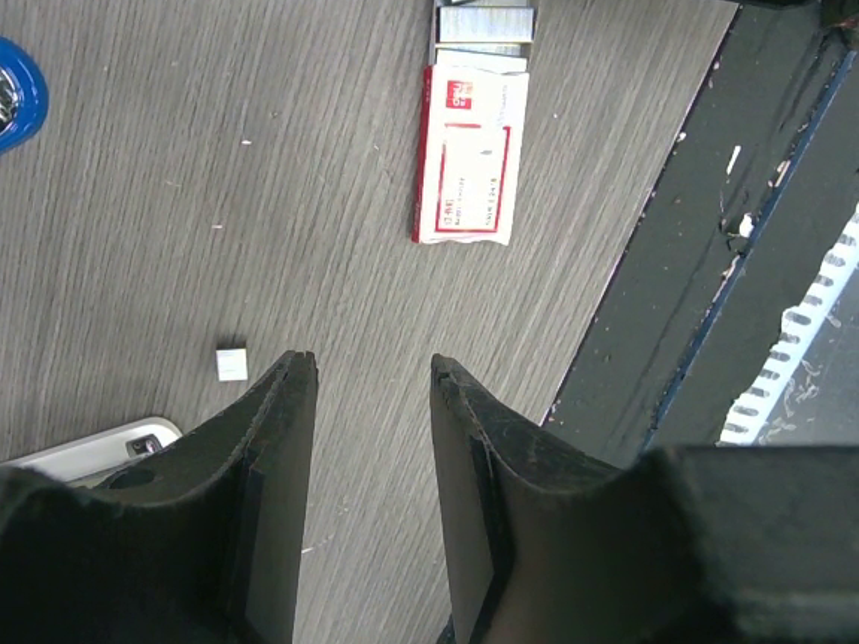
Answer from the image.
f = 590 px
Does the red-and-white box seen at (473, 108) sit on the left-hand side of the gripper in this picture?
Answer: no
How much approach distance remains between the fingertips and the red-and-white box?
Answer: approximately 4.4 inches
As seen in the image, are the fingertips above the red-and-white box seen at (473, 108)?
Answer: no
